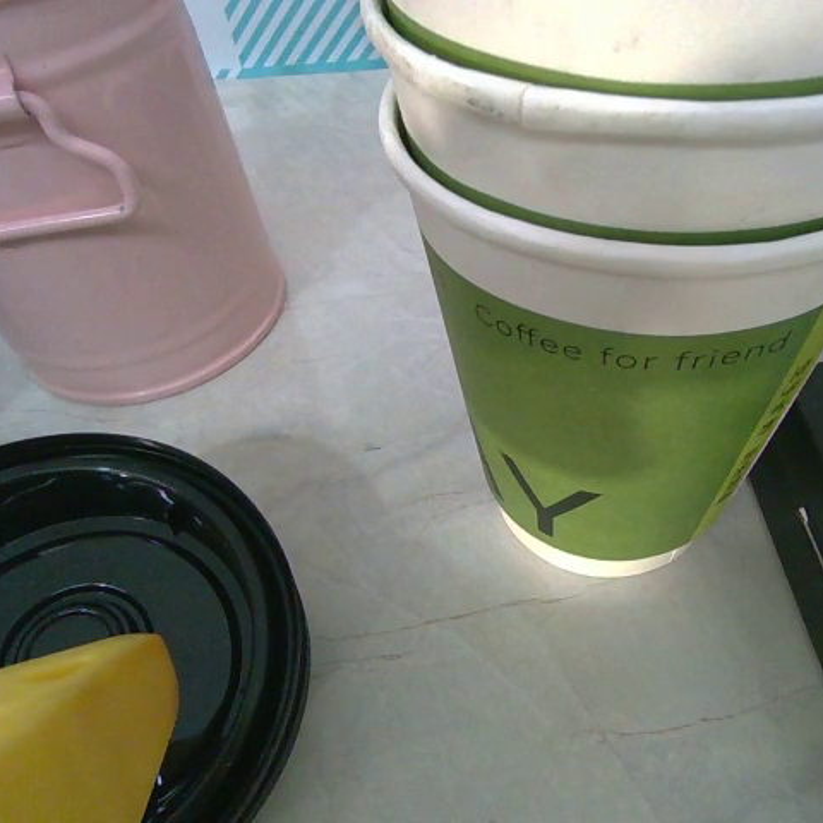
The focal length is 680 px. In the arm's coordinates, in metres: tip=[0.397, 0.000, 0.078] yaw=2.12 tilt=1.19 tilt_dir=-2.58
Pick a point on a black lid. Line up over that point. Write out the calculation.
Black lid: pixel (95, 535)
Going straight down, the gripper lands at: (514, 788)
Error right in the picture ~ -0.092 m
Error up in the picture ~ 0.042 m
Picture right, in the arm's axes = (cos(yaw), sin(yaw)) = (cos(2.12), sin(2.12)) = (-0.522, 0.853)
Picture up, in the arm's axes = (-sin(yaw), cos(yaw)) = (-0.853, -0.522)
Move = error right * picture right + error up * picture up = -0.092 * (-0.522, 0.853) + 0.042 * (-0.853, -0.522) = (0.012, -0.100) m
Target = tip + move = (0.397, 0.000) + (0.012, -0.100) = (0.409, -0.100) m
Length of the move = sqrt(0.012**2 + (-0.100)**2) = 0.101 m
Lined up before moving (within 0.02 m)? 0.101 >= 0.02, so no
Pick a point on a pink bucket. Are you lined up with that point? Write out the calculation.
Pink bucket: pixel (114, 252)
Going straight down, the gripper lands at: (514, 788)
Error right in the picture ~ -0.103 m
Error up in the picture ~ 0.113 m
Picture right, in the arm's axes = (cos(yaw), sin(yaw)) = (cos(2.12), sin(2.12)) = (-0.522, 0.853)
Picture up, in the arm's axes = (-sin(yaw), cos(yaw)) = (-0.853, -0.522)
Move = error right * picture right + error up * picture up = -0.103 * (-0.522, 0.853) + 0.113 * (-0.853, -0.522) = (-0.043, -0.147) m
Target = tip + move = (0.397, 0.000) + (-0.043, -0.147) = (0.354, -0.147) m
Length of the move = sqrt((-0.043)**2 + (-0.147)**2) = 0.153 m
Lined up (within 0.02 m)? 0.153 >= 0.02, so no
